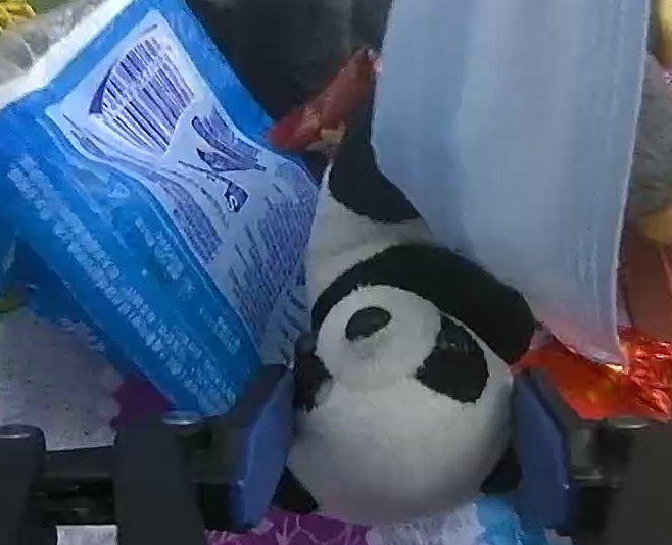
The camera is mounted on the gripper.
Which has the larger distance to the camera, the point at x=169, y=445 or the point at x=130, y=212? point at x=130, y=212
Which is at a greater distance from the camera, the point at x=95, y=359 or the point at x=39, y=108? point at x=95, y=359
Estimate the real-world distance between the point at x=39, y=108 and the point at x=95, y=359. I need it in centimeters. 9.7
The point at x=26, y=175 is how far from the camera, in centimeters? 15.0
Camera-wise, the point at x=229, y=10 or the point at x=258, y=431, which is closer? point at x=258, y=431
